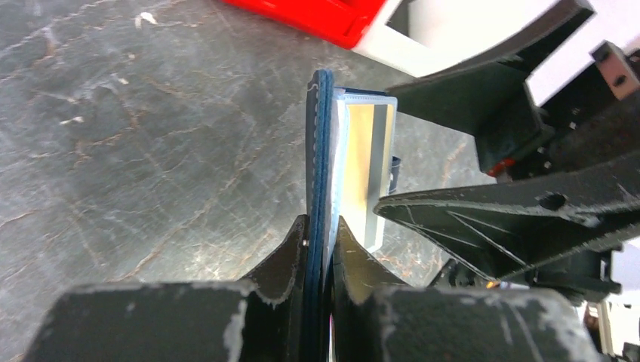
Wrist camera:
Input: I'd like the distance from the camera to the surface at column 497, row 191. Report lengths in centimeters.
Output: It's roughly 14.9 cm from the lens.
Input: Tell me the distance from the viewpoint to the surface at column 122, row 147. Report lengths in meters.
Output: Roughly 0.181 m.
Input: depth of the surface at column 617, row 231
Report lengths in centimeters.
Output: Its depth is about 12.8 cm.
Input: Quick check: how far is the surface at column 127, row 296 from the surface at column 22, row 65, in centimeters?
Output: I get 18.4 cm.
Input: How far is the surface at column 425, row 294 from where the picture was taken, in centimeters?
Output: It's roughly 3.4 cm from the lens.
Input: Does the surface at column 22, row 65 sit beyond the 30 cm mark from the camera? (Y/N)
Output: N
